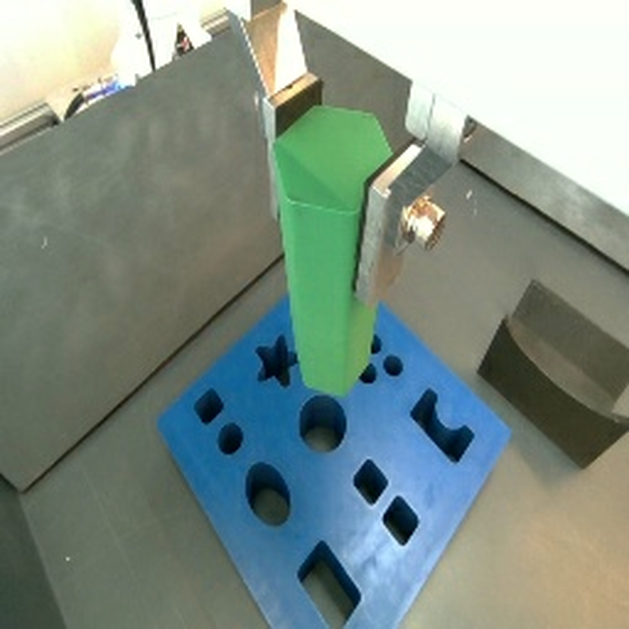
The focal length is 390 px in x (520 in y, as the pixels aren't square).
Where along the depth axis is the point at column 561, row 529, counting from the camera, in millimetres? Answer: 353 millimetres
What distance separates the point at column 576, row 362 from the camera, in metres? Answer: 0.425 metres
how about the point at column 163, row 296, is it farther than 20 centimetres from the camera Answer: Yes
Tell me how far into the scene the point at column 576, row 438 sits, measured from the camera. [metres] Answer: 0.370 metres
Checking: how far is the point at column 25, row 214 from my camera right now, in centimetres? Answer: 32.2 centimetres
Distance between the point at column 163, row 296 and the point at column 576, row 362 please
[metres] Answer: 0.463 metres
